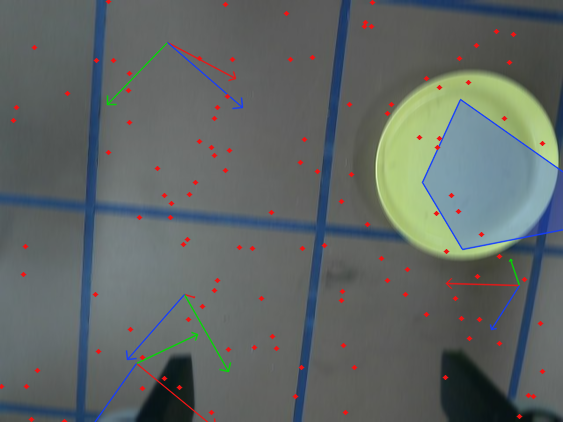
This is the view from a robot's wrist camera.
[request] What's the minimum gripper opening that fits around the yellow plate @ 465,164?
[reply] 18.5 centimetres.
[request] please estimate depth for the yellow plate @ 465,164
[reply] 42.2 centimetres.
